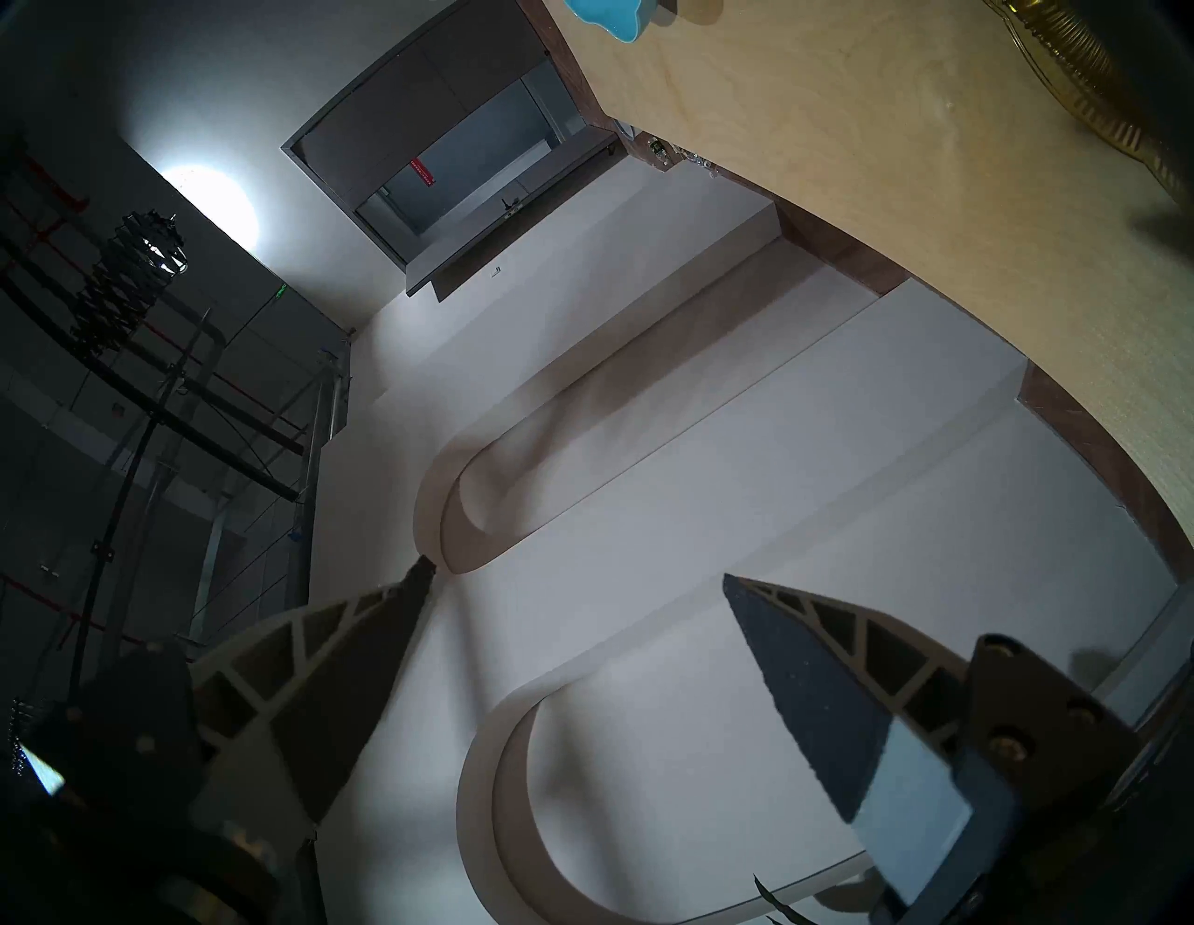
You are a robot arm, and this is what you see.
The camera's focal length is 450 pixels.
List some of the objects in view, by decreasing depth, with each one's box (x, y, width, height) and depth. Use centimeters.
grey wall cabinet: [293, 44, 174, 165], 306.0 cm
grey wall cabinet: [416, 0, 129, 112], 291.2 cm
light blue bowl: [565, 0, 92, 43], 38.5 cm

